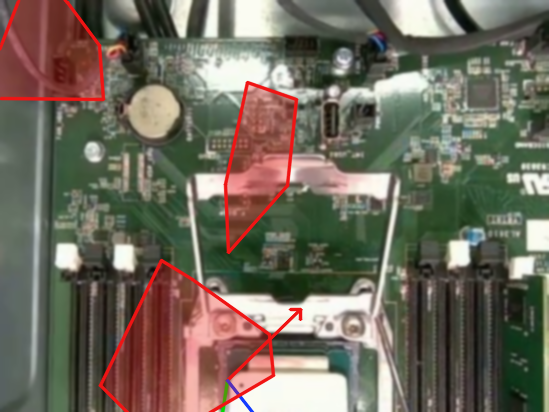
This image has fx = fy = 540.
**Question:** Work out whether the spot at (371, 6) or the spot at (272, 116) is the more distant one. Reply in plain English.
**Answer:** The spot at (272, 116), I'd say.

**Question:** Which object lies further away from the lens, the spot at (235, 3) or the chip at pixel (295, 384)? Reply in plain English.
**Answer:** The spot at (235, 3) lies farther out.

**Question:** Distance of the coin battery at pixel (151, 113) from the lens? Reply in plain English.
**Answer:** It's about 19.9 cm away.

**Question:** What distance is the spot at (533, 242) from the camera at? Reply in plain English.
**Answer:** The camera is 19.9 cm from the spot at (533, 242).

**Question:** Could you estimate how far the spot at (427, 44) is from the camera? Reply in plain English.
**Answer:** Depth: 19.6 cm.

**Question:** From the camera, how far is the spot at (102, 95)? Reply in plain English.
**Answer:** Maybe 20.6 cm.

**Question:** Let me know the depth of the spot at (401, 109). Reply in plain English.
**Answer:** 20.4 cm.

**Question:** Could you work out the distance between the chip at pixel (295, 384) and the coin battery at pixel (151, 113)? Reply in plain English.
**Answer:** 11.1 cm or so.

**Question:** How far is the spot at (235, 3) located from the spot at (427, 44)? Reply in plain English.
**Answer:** Straight line: 8.0 cm.

